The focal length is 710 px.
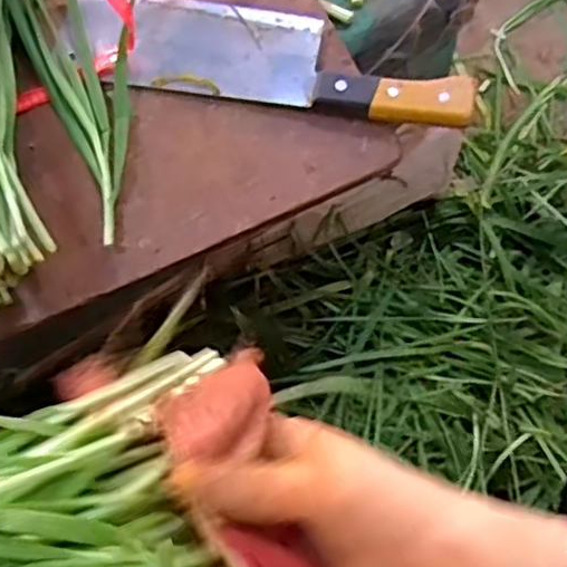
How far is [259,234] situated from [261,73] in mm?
174

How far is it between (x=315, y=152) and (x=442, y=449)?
31.2 centimetres

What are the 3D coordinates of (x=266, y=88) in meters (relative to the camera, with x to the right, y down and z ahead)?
(-0.011, -0.124, 0.458)

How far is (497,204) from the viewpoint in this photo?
0.785 meters

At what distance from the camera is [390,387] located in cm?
61.7

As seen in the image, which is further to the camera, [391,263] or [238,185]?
[391,263]

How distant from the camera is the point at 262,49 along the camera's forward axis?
46.7 centimetres

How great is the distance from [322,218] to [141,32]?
25.0 centimetres

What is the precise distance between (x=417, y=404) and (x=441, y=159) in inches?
9.51

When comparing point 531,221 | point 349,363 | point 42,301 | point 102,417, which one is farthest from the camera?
point 531,221

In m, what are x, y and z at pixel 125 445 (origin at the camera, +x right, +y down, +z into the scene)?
(-0.068, 0.070, 0.303)

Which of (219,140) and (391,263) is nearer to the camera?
(219,140)

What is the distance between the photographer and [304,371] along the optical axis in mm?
599

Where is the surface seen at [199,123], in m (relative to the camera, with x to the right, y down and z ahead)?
(-0.053, -0.101, 0.453)

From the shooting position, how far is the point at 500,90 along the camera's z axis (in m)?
0.896

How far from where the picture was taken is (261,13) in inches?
18.72

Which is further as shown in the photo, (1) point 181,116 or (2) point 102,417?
(1) point 181,116

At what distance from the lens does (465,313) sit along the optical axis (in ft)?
2.316

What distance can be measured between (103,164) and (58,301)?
90 mm

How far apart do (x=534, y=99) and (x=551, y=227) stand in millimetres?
189

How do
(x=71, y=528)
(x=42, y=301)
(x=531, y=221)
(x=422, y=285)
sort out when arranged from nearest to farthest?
1. (x=71, y=528)
2. (x=42, y=301)
3. (x=422, y=285)
4. (x=531, y=221)

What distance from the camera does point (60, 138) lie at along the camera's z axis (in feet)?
1.479

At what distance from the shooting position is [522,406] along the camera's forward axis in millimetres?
705
